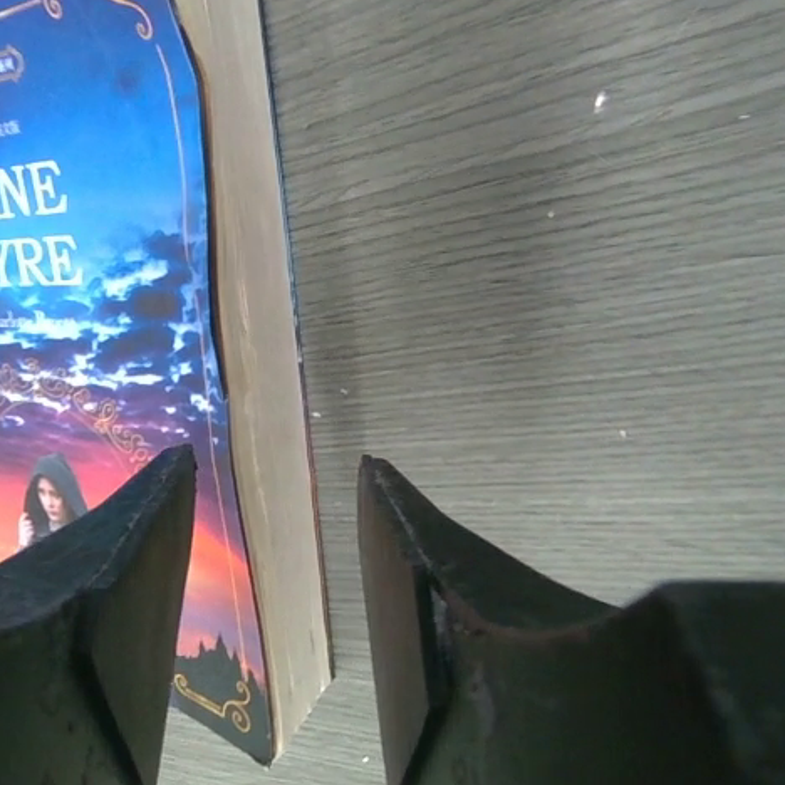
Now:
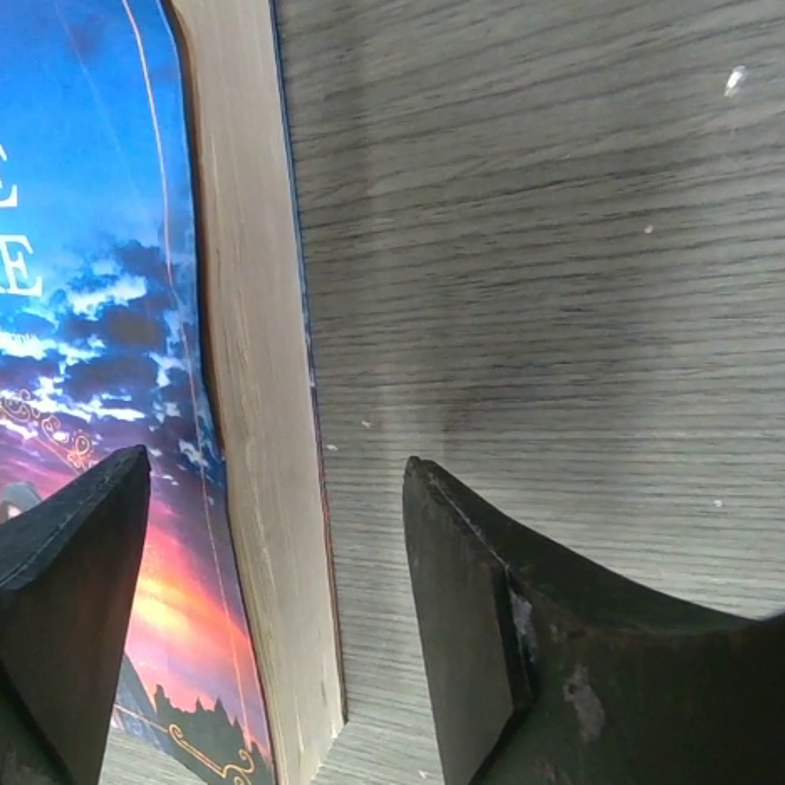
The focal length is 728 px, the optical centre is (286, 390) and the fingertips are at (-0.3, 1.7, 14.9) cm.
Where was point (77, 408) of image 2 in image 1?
[106, 379]
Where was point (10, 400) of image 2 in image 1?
[48, 378]
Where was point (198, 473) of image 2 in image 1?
[205, 419]
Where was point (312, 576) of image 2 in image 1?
[300, 521]
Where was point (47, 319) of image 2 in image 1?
[84, 303]
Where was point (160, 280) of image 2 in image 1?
[178, 260]
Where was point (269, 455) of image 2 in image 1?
[264, 406]
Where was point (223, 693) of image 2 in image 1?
[223, 628]
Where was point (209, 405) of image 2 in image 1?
[216, 358]
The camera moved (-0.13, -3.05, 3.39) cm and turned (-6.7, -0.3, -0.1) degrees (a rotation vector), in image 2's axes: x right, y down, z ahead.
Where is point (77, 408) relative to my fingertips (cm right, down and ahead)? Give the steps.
Match in image 1: (106, 379)
Lens distortion: small
With the camera's turn undone = (106, 379) rotated by (6.7, 0.3, 0.1) degrees = (109, 293)
Shift in y = 293 - 408 = -115 px
Pixels from centre = 293 - 390 = -97 px
Depth = (focal length * move down - pixels from centre * move ahead) / shift = (728 * (-3.05) - (-97) * 3.39) / (-115) = (-2220.4 - (-328.83)) / (-115) = -1891.57 / (-115) = 16.4 cm
Right of the camera = (x - centre x) * depth / focal length = (77 - 286) * 16.4 / 728 = -4.7 cm
Down from the camera = (y - centre y) * depth / focal length = (408 - 390) * 16.4 / 728 = 0.4 cm
From the fingertips = (right, down, depth) - fingertips = (-4.7, 0.4, 16.4) - (-0.3, 1.7, 14.9) = (-4.4, -1.3, 1.5) cm
Would closing now pinch that exact spot? no
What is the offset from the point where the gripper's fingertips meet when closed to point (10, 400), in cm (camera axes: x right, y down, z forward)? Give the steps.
Match in image 1: (48, 378)
Lens distortion: small
With the camera's turn undone = (48, 378) rotated by (6.7, 0.3, 0.1) degrees = (50, 292)
Shift in y = 292 - 400 = -108 px
Pixels from centre = 292 - 390 = -98 px
Depth = (focal length * move down - pixels from centre * move ahead) / shift = (728 * (-3.05) - (-98) * 3.39) / (-108) = (-2220.4 - (-332.22)) / (-108) = -1888.18 / (-108) = 17.5 cm
Right of the camera = (x - centre x) * depth / focal length = (10 - 286) * 17.5 / 728 = -6.6 cm
Down from the camera = (y - centre y) * depth / focal length = (400 - 390) * 17.5 / 728 = 0.2 cm
From the fingertips = (right, down, depth) - fingertips = (-6.6, 0.2, 17.5) - (-0.3, 1.7, 14.9) = (-6.3, -1.5, 2.6) cm
Would closing now pinch that exact spot? no
